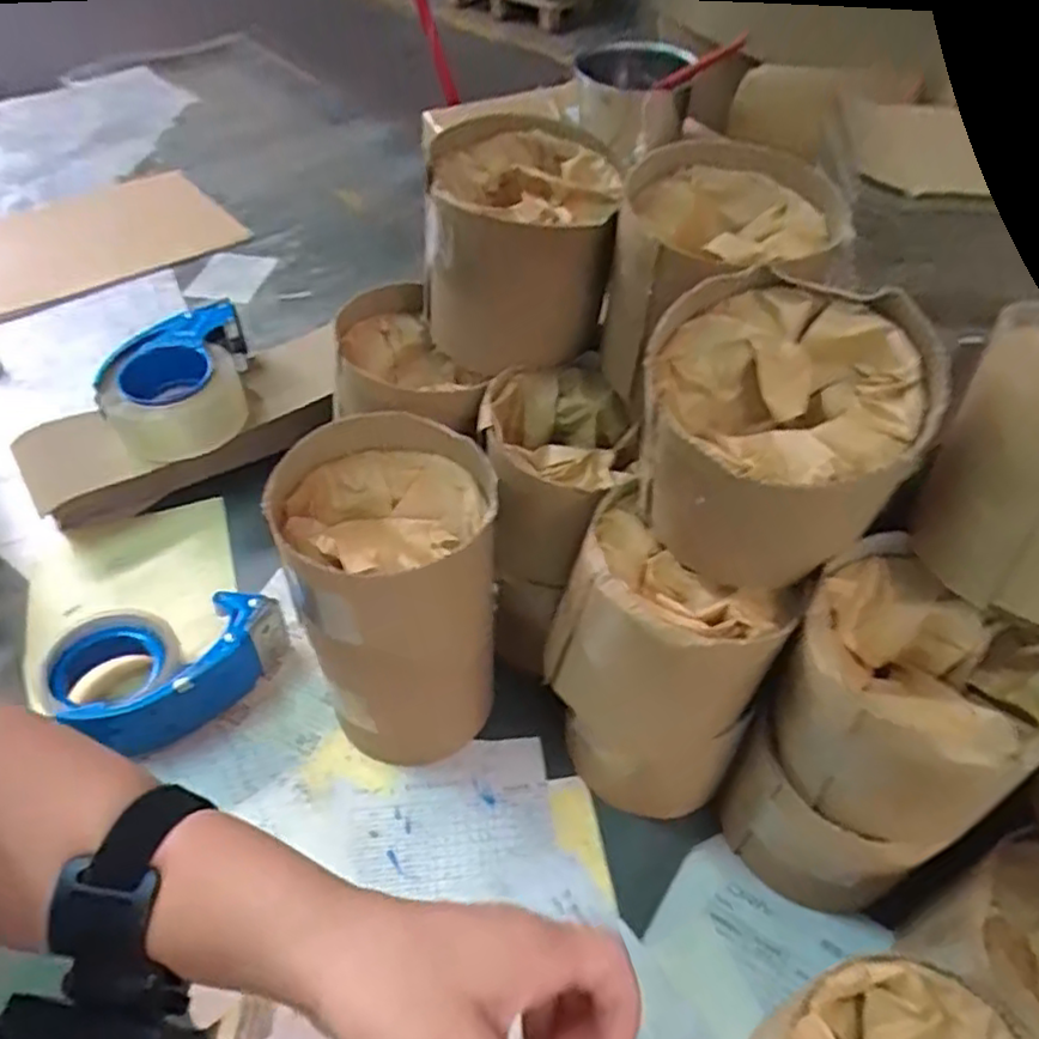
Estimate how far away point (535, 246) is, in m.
0.439
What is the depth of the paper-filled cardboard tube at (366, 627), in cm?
49.4
